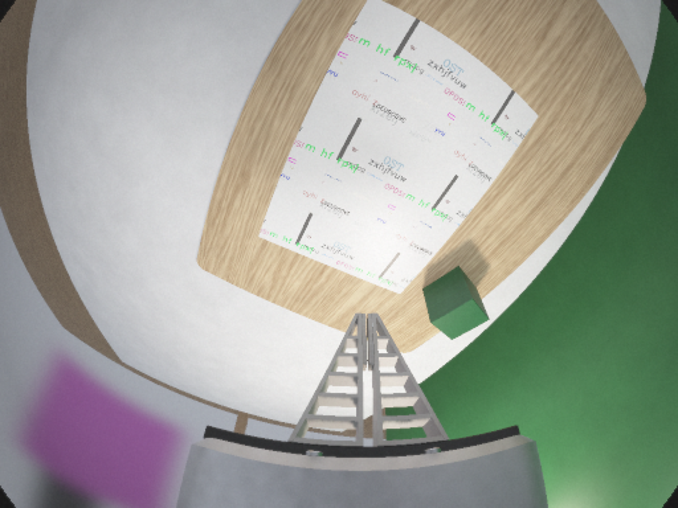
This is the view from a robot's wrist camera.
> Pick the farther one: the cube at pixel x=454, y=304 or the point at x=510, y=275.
The farther one is the point at x=510, y=275.
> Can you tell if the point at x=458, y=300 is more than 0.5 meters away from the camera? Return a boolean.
false
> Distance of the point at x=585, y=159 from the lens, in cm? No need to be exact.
About 20 centimeters.
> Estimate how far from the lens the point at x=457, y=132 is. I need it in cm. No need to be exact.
Its depth is about 22 centimeters.
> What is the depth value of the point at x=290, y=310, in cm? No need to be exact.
It's roughly 39 centimeters from the lens.
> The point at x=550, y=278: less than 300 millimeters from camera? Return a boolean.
false
